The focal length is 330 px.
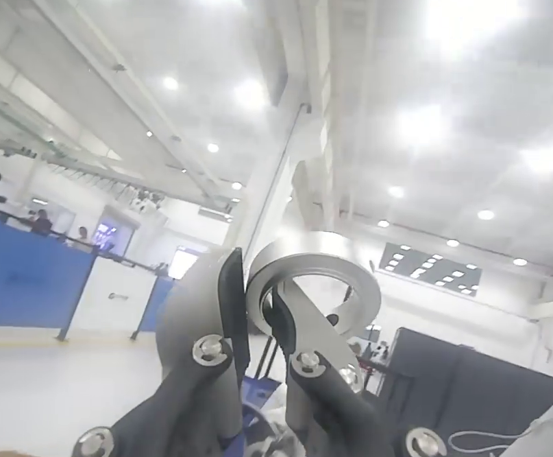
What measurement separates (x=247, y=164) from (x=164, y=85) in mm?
2165

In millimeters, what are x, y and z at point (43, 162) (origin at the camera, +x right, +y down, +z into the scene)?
(-4122, -1177, 5735)

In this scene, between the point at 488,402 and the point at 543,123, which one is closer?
the point at 488,402

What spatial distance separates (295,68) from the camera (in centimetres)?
553.2

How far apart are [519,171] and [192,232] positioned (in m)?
6.256

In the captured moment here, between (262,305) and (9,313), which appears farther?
(9,313)

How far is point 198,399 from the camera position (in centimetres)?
7.7

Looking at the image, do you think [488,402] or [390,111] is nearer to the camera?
[488,402]

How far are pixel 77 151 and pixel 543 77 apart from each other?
24.697 ft

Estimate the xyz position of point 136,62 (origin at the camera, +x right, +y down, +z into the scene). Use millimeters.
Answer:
(-2150, -2522, 5245)

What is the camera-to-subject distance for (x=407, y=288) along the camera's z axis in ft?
24.591

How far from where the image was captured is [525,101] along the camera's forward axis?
494.5 cm

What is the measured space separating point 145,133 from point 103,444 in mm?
6829

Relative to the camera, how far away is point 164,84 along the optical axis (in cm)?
559.7

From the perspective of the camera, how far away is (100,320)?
12.481ft

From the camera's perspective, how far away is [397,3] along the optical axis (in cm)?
468.9

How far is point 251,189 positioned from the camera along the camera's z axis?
22.310ft

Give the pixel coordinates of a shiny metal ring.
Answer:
(316, 289)
